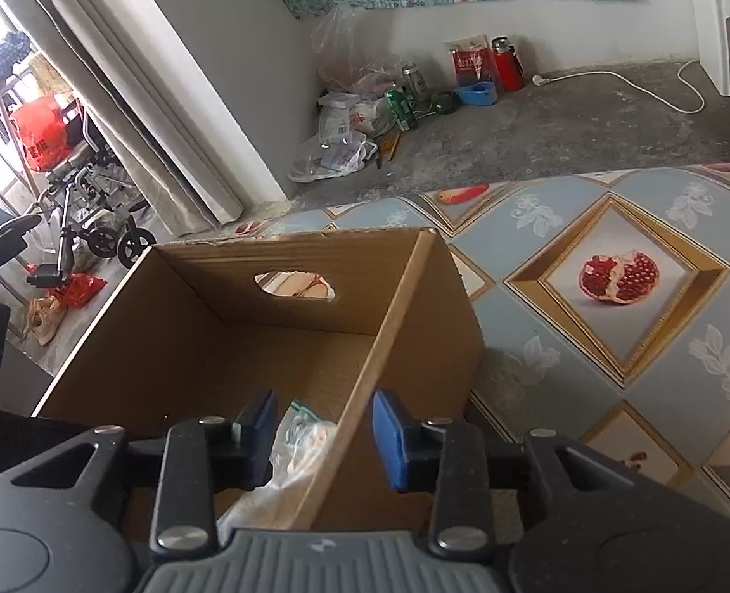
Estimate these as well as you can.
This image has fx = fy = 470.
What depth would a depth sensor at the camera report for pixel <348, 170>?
1.58 metres
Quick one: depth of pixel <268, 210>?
1.64 metres
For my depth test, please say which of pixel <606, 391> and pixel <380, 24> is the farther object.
pixel <380, 24>
